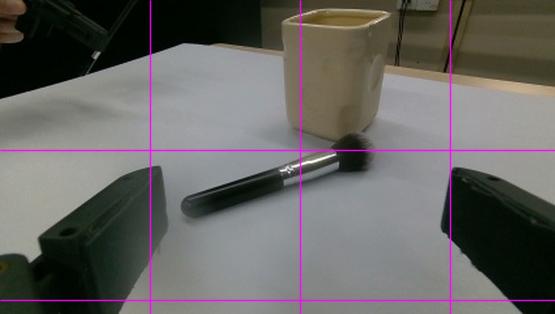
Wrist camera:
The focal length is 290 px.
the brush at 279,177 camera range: 0.225 meters
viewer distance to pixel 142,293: 0.168 meters
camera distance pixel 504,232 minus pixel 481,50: -1.143 meters
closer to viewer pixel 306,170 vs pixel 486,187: pixel 486,187
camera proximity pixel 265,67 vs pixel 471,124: pixel 471,124
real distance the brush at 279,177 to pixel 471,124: 0.218 meters
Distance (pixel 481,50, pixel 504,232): 1.485 meters
